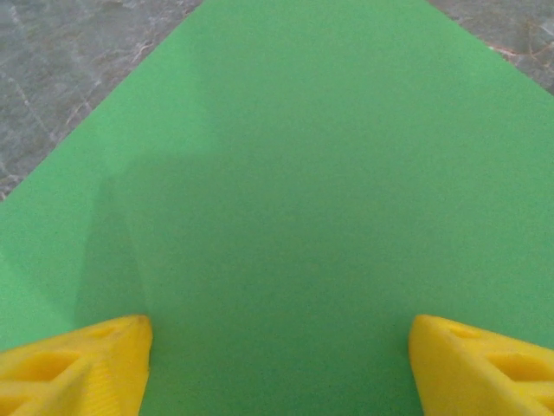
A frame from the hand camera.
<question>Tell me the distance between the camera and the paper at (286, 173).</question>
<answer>100 mm</answer>
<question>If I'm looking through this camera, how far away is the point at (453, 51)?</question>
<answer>106 mm</answer>
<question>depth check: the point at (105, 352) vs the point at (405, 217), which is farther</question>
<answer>the point at (405, 217)</answer>
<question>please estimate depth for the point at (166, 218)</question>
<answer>98 mm</answer>
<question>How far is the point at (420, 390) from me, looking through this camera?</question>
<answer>88 mm</answer>
